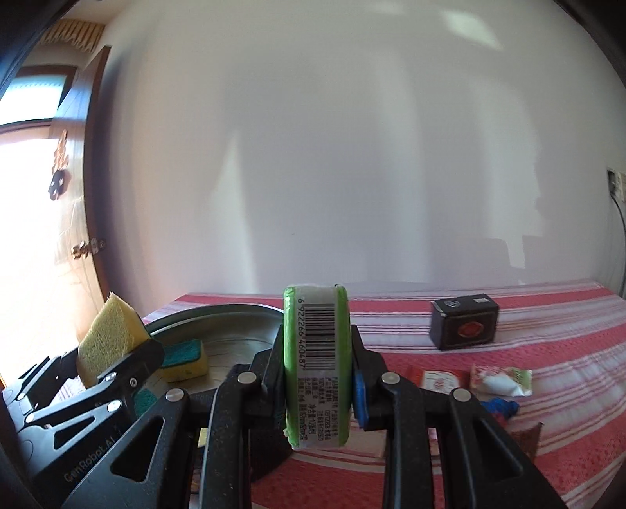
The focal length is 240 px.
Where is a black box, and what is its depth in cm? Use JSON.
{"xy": [463, 327], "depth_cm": 25.6}
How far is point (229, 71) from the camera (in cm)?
43.3
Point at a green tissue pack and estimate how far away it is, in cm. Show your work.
Pixel: (316, 360)
Endpoints: (284, 366), (352, 366)
Apparent size = 352 - 284 = 68 px
Physical size: about 2.6 cm
Distance = focal length * physical size / apparent size = 240 * 2.6 / 68 = 9.2 cm
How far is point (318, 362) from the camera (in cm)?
8.6
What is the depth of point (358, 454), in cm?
14.7
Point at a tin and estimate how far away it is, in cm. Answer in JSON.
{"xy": [234, 317], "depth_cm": 33.3}
